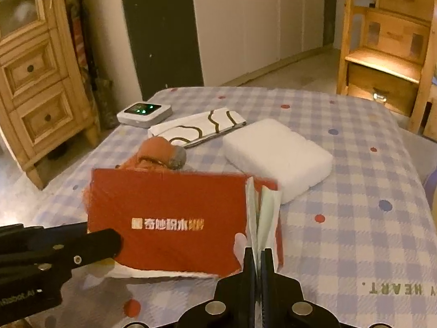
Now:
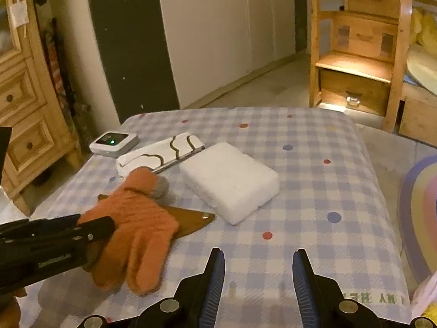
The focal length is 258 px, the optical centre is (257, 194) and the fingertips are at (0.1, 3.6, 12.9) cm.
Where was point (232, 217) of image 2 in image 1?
[285, 195]
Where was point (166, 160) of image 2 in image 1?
[204, 133]
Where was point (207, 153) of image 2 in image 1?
[253, 128]
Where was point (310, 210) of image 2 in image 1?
[361, 196]
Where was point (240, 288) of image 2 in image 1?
[294, 273]
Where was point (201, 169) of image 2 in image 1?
[248, 143]
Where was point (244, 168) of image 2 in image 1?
[297, 146]
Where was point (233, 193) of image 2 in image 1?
[287, 170]
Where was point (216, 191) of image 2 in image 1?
[267, 167]
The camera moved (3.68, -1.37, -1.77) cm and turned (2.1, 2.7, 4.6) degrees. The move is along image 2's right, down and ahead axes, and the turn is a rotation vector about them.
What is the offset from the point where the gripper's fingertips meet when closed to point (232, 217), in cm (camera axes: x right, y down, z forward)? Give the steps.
Same point in image 1: (285, 195)
Lens distortion: small
Without the rotation = (285, 195) rotated by (-2.1, -2.7, -4.6) degrees = (273, 203)
Parallax in x = 273 − 232 = 41 px
Pixels from centre = 273 − 257 = 16 px
Depth = (focal length × move right − pixels from centre × move ahead) ÷ parallax = (258 × 3.68 − 16 × (-1.77)) ÷ 41 = (949.44 − (-28.32)) ÷ 41 = 977.76 ÷ 41 = 23.8 cm
Right of the camera = (x − centre x) × depth ÷ focal length = (232 − 257) × 23.8 ÷ 258 = -2.3 cm
Down from the camera = (y − centre y) × depth ÷ focal length = (217 − 194) × 23.8 ÷ 258 = 2.1 cm
From the fingertips = (right, down, depth) − fingertips = (-2.3, 2.1, 23.8) − (0.1, 3.6, 12.9) = (-2.4, -1.5, 10.9) cm
Would the fingertips close on that exact spot? no
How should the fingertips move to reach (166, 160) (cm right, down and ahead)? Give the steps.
Same point in image 1: (204, 133)
Lens distortion: too large to triangulate
Depth by eye ≈ 33.0 cm
Right of the camera ≈ -12.3 cm
Down from the camera ≈ -4.6 cm
From the fingertips = (right, down, depth) − fingertips = (-12.3, -4.6, 33.0) − (0.1, 3.6, 12.9) = (-12.4, -8.2, 20.1) cm
Would the fingertips close on that exact spot? no
